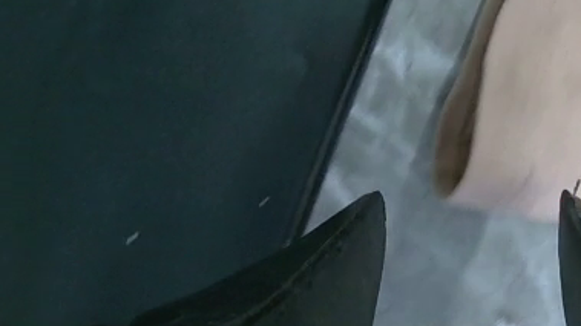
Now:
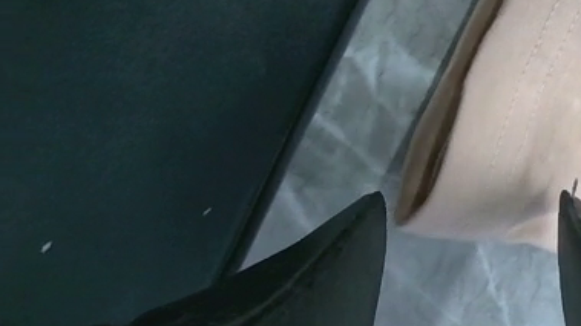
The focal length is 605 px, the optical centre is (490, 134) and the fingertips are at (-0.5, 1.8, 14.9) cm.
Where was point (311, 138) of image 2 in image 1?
[351, 130]
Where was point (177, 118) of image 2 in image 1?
[233, 118]
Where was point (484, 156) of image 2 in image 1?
[512, 131]
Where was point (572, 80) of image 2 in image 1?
out of view
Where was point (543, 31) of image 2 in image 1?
[553, 13]
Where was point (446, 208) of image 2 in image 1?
[480, 186]
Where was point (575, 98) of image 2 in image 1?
out of view
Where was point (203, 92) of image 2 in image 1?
[254, 94]
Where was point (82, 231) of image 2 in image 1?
[162, 223]
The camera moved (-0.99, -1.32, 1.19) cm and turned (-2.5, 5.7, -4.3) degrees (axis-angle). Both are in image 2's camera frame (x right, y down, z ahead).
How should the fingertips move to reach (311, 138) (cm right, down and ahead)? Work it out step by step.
In image 1: (351, 130)
Lens distortion: small
With the camera's turn undone = (351, 130) rotated by (2.5, -5.7, 4.3) degrees = (287, 90)
Parallax in y = 90 - 138 = -48 px
Pixels from centre = 90 - 134 = -44 px
Depth = (focal length * move down - pixels from centre * move ahead) / parallax = (605 * (-1.32) - (-44) * 1.19) / (-48) = (-798.6 - (-52.36)) / (-48) = -746.24 / (-48) = 15.5 cm
Right of the camera = (x - centre x) * depth / focal length = (311 - 490) * 15.5 / 605 = -4.6 cm
Down from the camera = (y - centre y) * depth / focal length = (138 - 134) * 15.5 / 605 = 0.1 cm
Offset = (right, down, depth) - fingertips = (-4.6, 0.1, 15.5) - (-0.5, 1.8, 14.9) = (-4.1, -1.7, 0.6) cm
Between the fingers? no
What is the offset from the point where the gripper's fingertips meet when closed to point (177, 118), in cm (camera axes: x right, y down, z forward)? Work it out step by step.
In image 1: (233, 118)
Lens distortion: small
With the camera's turn undone = (233, 118) rotated by (2.5, -5.7, 4.3) degrees = (161, 67)
Parallax in y = 67 - 118 = -51 px
Pixels from centre = 67 - 134 = -67 px
Depth = (focal length * move down - pixels from centre * move ahead) / parallax = (605 * (-1.32) - (-67) * 1.19) / (-51) = (-798.6 - (-79.73)) / (-51) = -718.87 / (-51) = 14.1 cm
Right of the camera = (x - centre x) * depth / focal length = (177 - 490) * 14.1 / 605 = -7.3 cm
Down from the camera = (y - centre y) * depth / focal length = (118 - 134) * 14.1 / 605 = -0.4 cm
Offset = (right, down, depth) - fingertips = (-7.3, -0.4, 14.1) - (-0.5, 1.8, 14.9) = (-6.8, -2.2, -0.8) cm
Between the fingers? no
